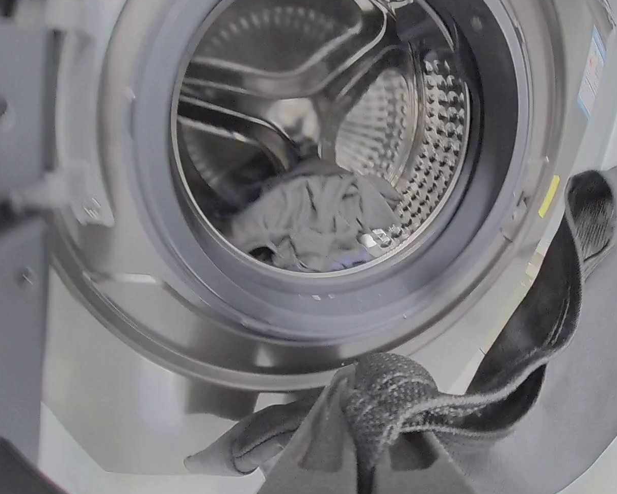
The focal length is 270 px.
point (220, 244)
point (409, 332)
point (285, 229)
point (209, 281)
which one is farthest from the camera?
point (285, 229)

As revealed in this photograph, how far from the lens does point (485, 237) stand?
237mm

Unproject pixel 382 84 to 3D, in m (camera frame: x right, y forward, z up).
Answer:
(0.124, 0.414, 0.293)

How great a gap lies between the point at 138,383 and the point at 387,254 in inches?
11.32

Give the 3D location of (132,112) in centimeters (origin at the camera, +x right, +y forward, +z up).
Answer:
(-9.2, 11.4, 6.5)

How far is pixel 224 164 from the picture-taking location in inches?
16.46

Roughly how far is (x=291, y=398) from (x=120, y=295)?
0.600 feet

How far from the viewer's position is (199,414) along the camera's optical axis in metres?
0.226

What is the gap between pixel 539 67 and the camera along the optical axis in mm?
159

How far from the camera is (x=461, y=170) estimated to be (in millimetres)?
270

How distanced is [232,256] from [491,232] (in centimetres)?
25.9

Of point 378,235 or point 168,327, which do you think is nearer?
point 168,327

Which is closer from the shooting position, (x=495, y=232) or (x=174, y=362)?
(x=174, y=362)

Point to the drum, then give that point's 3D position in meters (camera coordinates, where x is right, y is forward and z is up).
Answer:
[399,114], at (0.167, 0.447, 0.253)

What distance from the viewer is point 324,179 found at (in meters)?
0.325

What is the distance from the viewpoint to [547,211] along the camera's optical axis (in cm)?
25.6

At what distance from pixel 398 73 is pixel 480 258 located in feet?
1.227

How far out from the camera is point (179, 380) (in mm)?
197
